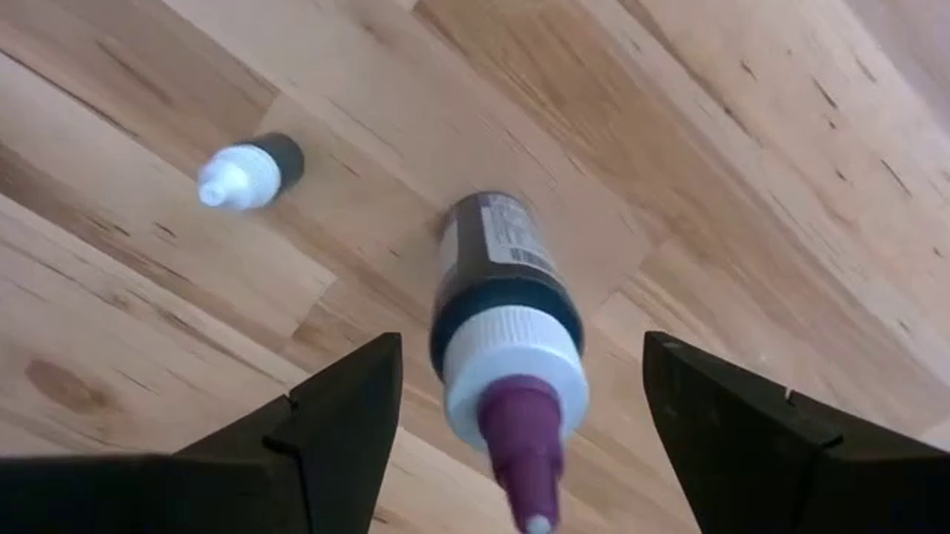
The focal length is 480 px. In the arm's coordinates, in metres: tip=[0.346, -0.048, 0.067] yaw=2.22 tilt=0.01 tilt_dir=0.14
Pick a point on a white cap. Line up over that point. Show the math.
White cap: at (512, 341)
Where the gripper would land: (525, 350)
Gap right in the image ≈ -0.005 m
Gap up in the image ≈ 0.014 m
Image right, in the arm's axes = (cos(yaw), sin(yaw)) = (cos(2.22), sin(2.22)) = (-0.605, 0.797)
Image up, in the arm's axes = (-sin(yaw), cos(yaw)) = (-0.797, -0.605)
Move = gap right × image right + gap up × image up = -0.005 × (-0.605, 0.797) + 0.014 × (-0.797, -0.605) = (-0.008, -0.012) m
Target = tip + move = (0.346, -0.048) + (-0.008, -0.012) = (0.338, -0.060) m
Distance to move = √((-0.008)² + (-0.012)²) = 0.014 m
Lined up to begin with (within 0.02 m)? 0.014 < 0.02, so yes
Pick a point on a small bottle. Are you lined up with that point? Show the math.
Small bottle: at (256, 168)
Where the gripper would land: (525, 350)
Gap right in the image ≈ -0.071 m
Gap up in the image ≈ 0.035 m
Image right, in the arm's axes = (cos(yaw), sin(yaw)) = (cos(2.22), sin(2.22)) = (-0.605, 0.797)
Image up, in the arm's axes = (-sin(yaw), cos(yaw)) = (-0.797, -0.605)
Move = gap right × image right + gap up × image up = -0.071 × (-0.605, 0.797) + 0.035 × (-0.797, -0.605) = (0.015, -0.078) m
Target = tip + move = (0.346, -0.048) + (0.015, -0.078) = (0.361, -0.126) m
Distance to move = √(0.015² + (-0.078)²) = 0.079 m
Lined up (within 0.02 m)? 0.079 ≥ 0.02, so no
